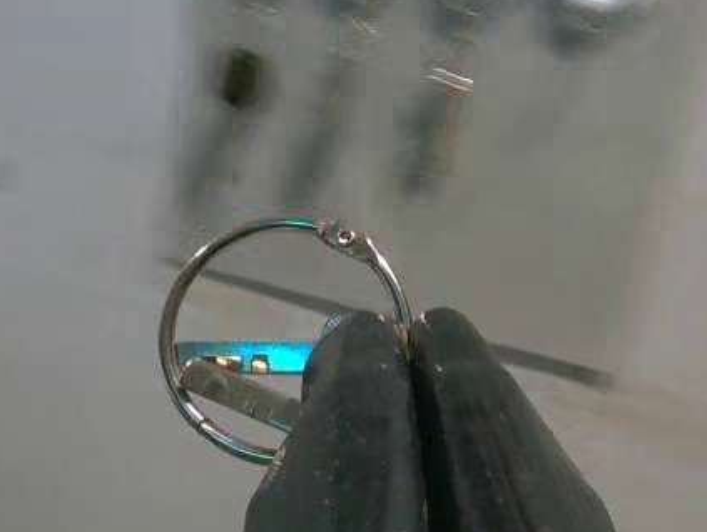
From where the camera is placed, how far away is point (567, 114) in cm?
37.1

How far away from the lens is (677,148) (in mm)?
363

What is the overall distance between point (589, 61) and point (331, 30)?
0.141m

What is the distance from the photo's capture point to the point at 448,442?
0.221 ft

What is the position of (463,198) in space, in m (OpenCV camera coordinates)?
(0.063, -0.039, 0.391)

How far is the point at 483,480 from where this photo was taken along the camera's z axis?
0.062m

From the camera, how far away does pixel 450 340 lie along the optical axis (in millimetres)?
85

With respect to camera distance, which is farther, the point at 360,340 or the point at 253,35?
the point at 253,35

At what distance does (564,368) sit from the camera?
0.397m

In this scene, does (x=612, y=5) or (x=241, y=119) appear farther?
(x=241, y=119)

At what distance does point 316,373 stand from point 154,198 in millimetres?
410

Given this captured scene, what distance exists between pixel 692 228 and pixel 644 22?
0.359 feet

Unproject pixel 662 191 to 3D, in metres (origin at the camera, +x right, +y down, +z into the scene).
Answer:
(0.165, -0.040, 0.368)

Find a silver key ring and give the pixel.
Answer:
[281, 338]

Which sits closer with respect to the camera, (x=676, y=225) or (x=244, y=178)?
(x=676, y=225)

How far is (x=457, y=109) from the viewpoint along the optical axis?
38.2 centimetres

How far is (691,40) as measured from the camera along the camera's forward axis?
1.155 feet

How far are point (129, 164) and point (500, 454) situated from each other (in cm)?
44.5
